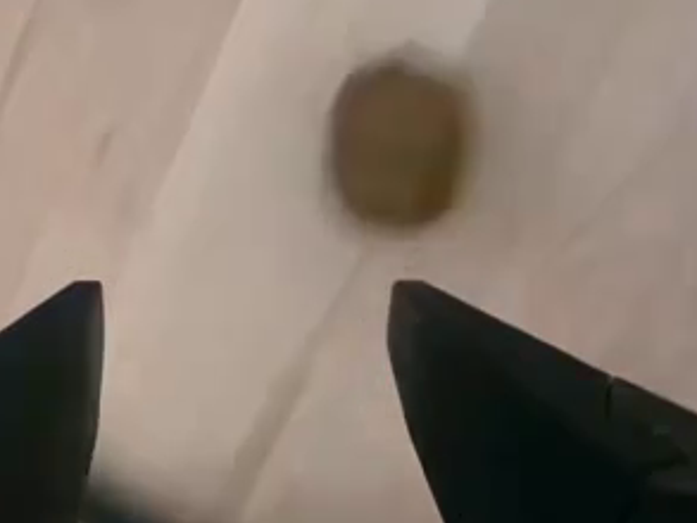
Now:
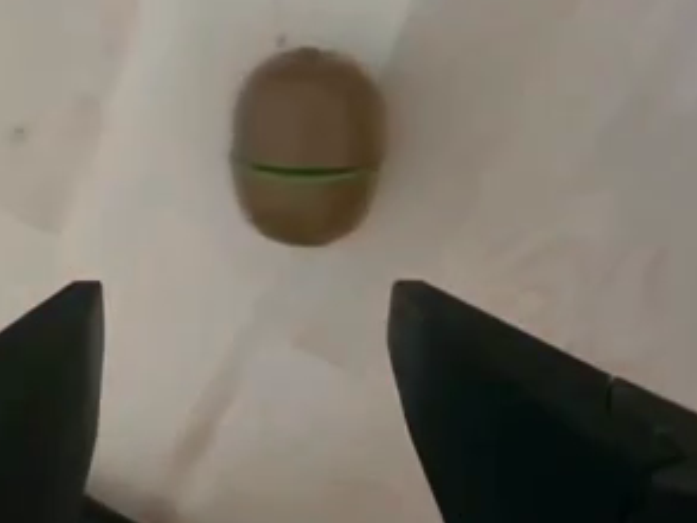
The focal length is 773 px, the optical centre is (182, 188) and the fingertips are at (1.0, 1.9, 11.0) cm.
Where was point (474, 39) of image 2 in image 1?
[541, 53]
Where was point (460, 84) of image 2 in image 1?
[529, 94]
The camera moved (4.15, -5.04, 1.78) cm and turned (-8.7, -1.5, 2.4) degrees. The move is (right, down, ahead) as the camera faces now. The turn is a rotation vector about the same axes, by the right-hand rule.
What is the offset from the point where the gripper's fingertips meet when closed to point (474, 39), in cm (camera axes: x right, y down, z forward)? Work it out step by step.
In image 1: (541, 53)
Lens distortion: small
Without the rotation = (541, 53) rotated by (8.7, 1.5, -2.4) degrees = (573, -91)
Disparity in y = -91 - 39 = -130 px
Pixels from centre = -91 - 188 = -279 px
Depth = (focal length * move down - pixels from centre * move ahead) / disparity = (773 * (-5.04) - (-279) * 1.78) / (-130) = (-3895.92 - (-496.62)) / (-130) = -3399.3 / (-130) = 26.1 cm
Right of the camera = (x - centre x) * depth / focal length = (474 - 182) * 26.1 / 773 = 9.9 cm
Down from the camera = (y - centre y) * depth / focal length = (39 - 188) * 26.1 / 773 = -5.0 cm
From the fingertips = (right, down, depth) - fingertips = (9.9, -5.0, 26.1) - (1.0, 1.9, 11.0) = (8.9, -6.9, 15.1) cm
Between the fingers? no
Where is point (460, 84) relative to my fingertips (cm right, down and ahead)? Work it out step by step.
In image 1: (529, 94)
Lens distortion: small
Without the rotation = (529, 94) rotated by (8.7, 1.5, -2.4) degrees = (558, -46)
Disparity in y = -46 - 84 = -130 px
Pixels from centre = -46 - 188 = -234 px
Depth = (focal length * move down - pixels from centre * move ahead) / disparity = (773 * (-5.04) - (-234) * 1.78) / (-130) = (-3895.92 - (-416.52)) / (-130) = -3479.4 / (-130) = 26.8 cm
Right of the camera = (x - centre x) * depth / focal length = (460 - 182) * 26.8 / 773 = 9.6 cm
Down from the camera = (y - centre y) * depth / focal length = (84 - 188) * 26.8 / 773 = -3.6 cm
From the fingertips = (right, down, depth) - fingertips = (9.6, -3.6, 26.8) - (1.0, 1.9, 11.0) = (8.6, -5.5, 15.8) cm
Between the fingers? no
